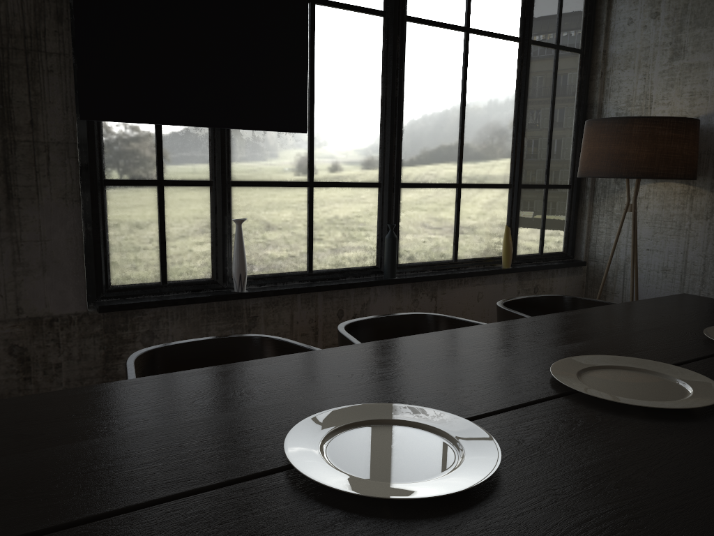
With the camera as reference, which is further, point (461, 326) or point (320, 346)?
point (320, 346)

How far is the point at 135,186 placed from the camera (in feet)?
10.4

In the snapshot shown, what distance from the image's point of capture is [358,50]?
3.75 metres

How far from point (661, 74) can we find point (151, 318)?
3884 millimetres

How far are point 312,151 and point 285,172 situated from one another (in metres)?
0.21

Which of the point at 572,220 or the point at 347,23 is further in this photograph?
the point at 572,220

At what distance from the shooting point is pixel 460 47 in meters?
4.16

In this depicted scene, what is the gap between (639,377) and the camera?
2.13 metres

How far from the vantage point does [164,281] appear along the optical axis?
3.33 m

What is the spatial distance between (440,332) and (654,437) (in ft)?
3.74

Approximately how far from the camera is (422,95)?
4060 mm

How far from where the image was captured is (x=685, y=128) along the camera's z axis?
3876 millimetres

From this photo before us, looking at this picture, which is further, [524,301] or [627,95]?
[627,95]

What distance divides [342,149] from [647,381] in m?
2.33

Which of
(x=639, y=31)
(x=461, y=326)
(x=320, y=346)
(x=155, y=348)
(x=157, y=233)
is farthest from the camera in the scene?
(x=639, y=31)

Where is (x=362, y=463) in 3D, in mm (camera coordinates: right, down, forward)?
(14, 413, 1459)

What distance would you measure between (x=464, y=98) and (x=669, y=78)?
151cm

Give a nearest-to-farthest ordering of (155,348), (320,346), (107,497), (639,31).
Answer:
1. (107,497)
2. (155,348)
3. (320,346)
4. (639,31)

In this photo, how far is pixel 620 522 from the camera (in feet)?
4.05

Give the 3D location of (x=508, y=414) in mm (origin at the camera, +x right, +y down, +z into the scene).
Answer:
(436, 365, 1776)

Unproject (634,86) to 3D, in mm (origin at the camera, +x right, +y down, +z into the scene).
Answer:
(2082, -1514, 4643)

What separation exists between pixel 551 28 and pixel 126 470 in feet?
14.5

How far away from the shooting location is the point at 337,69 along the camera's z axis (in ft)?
12.1
